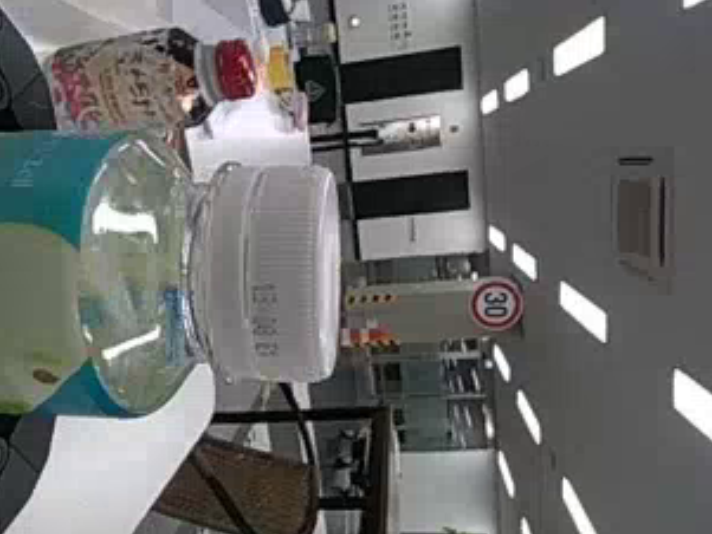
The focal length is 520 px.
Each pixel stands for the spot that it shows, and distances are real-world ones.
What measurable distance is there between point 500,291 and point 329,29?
340.2 centimetres

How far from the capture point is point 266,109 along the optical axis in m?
1.343

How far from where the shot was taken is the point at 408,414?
1003.8 centimetres

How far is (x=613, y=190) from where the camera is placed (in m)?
4.015

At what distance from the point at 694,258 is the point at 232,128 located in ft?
9.825

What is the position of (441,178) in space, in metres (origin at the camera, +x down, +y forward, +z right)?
(-1.477, 8.691, 1.393)

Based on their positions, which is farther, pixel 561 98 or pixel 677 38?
pixel 561 98

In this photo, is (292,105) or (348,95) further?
(348,95)

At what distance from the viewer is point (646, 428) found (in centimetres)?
383.0

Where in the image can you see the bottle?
(41, 282)

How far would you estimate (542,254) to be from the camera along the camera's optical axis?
594.3cm

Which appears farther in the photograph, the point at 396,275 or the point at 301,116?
the point at 396,275

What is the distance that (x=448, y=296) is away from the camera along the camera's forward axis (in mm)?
5216

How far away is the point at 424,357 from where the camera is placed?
33.286 ft

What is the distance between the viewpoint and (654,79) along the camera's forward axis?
332.6cm

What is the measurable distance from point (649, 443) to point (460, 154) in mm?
5741

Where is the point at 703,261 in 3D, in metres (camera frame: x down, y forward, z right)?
(-0.033, 3.001, 1.925)

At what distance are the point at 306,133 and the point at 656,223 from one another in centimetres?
260.2
